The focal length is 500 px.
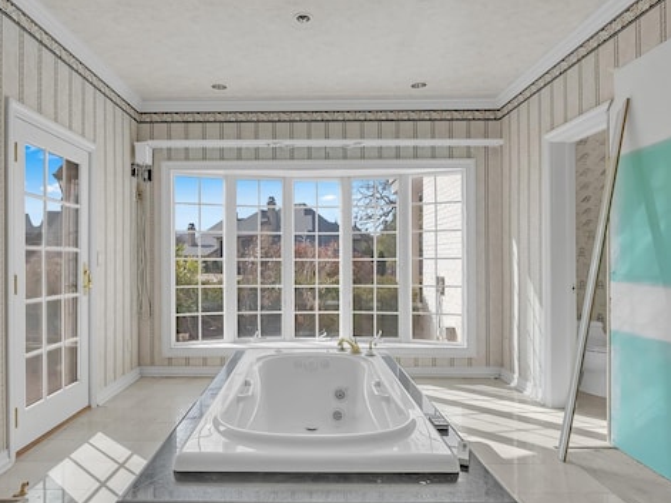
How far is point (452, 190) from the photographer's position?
472cm

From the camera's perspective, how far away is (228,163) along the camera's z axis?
4.51m

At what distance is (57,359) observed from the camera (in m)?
3.11

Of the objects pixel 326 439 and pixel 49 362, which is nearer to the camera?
pixel 326 439

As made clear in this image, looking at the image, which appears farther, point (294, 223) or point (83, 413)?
point (294, 223)

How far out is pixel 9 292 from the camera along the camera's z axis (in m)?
2.50

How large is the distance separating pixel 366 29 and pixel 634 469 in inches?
113

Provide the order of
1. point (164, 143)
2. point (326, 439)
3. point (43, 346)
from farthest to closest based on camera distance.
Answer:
point (164, 143) > point (43, 346) > point (326, 439)

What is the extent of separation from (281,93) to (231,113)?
1.77 ft

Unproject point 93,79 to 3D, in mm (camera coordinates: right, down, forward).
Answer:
(-1757, -1249, 3549)

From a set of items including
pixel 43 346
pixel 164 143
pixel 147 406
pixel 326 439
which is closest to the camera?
pixel 326 439

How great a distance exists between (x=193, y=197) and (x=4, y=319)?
2.34 metres

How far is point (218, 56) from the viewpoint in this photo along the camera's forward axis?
3.49 m

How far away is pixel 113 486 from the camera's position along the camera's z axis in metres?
2.28

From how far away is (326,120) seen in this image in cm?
456

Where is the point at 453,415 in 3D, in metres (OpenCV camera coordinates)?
(0.80, 1.12, 3.43)

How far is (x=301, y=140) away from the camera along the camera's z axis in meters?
4.44

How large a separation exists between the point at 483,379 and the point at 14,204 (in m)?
3.85

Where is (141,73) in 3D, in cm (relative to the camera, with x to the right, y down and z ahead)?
(-149, -136, 378)

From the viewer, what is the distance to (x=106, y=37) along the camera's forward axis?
10.4ft

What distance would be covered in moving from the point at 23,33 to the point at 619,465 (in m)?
3.96

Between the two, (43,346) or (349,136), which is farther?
(349,136)

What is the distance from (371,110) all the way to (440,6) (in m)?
1.64
